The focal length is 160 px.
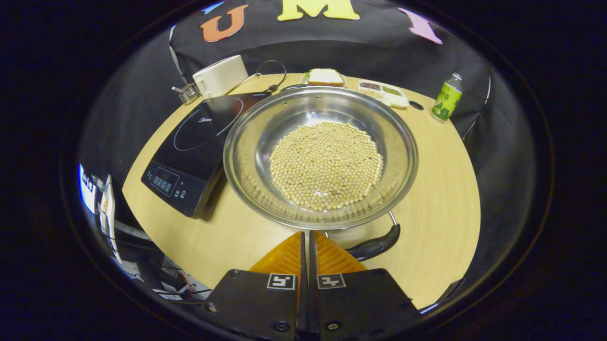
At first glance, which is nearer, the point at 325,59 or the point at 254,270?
the point at 254,270

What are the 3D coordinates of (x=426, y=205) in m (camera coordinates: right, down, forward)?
(0.213, 0.063, 0.200)

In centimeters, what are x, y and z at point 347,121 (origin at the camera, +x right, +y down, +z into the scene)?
(7.6, -10.8, 25.0)

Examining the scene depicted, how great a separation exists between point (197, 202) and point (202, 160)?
8.8 cm

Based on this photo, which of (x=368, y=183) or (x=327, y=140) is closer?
(x=368, y=183)

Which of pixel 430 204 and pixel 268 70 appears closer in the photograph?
pixel 430 204

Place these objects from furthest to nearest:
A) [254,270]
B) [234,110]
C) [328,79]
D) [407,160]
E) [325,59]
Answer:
1. [325,59]
2. [328,79]
3. [234,110]
4. [407,160]
5. [254,270]

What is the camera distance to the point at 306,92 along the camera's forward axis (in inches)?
9.07

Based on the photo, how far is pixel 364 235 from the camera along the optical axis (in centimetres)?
19.4

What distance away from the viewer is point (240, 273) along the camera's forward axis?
0.213 feet

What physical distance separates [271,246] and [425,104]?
2.148ft

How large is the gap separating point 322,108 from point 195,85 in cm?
68.2

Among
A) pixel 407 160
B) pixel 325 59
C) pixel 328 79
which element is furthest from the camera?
pixel 325 59

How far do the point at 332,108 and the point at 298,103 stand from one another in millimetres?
62

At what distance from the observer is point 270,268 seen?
0.082 metres

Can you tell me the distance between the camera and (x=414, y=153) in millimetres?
157

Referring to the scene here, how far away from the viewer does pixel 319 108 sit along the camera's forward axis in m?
0.250

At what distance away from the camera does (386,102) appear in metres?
0.336

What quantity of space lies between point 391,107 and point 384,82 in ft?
1.192

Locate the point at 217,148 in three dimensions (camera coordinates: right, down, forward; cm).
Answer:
(-15.2, -5.1, 23.2)

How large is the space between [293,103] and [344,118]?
94mm

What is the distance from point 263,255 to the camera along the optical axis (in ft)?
0.616

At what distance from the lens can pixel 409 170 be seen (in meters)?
0.153
